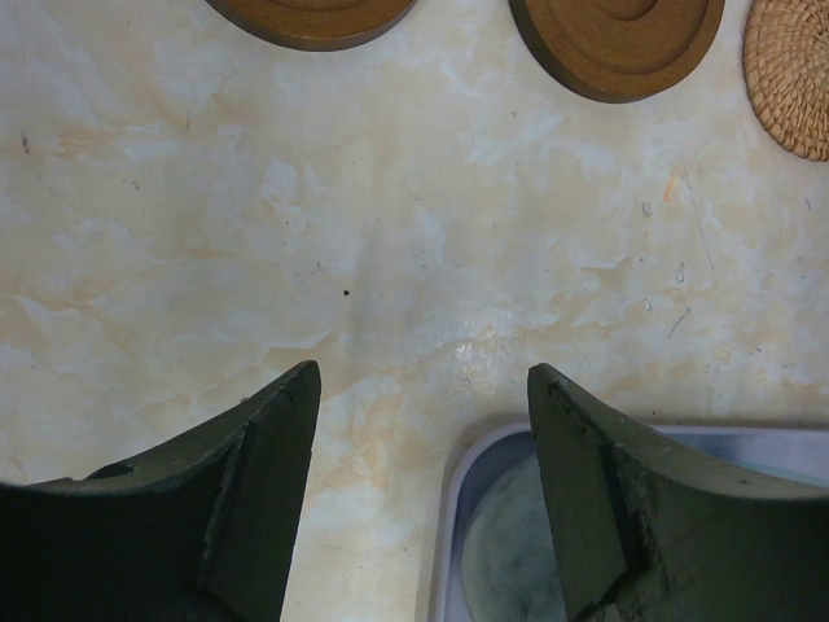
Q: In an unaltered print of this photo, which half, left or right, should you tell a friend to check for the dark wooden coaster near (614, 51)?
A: right
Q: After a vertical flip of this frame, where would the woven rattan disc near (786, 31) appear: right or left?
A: right
